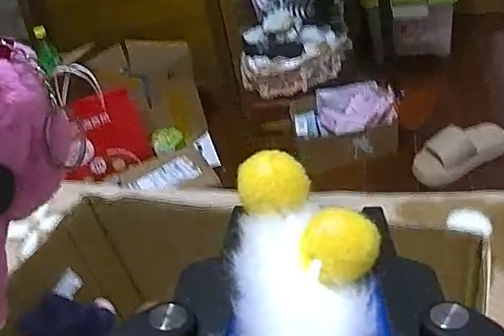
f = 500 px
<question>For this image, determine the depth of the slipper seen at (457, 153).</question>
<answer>103.9cm.</answer>
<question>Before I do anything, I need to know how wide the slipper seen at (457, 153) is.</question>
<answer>11.5cm.</answer>
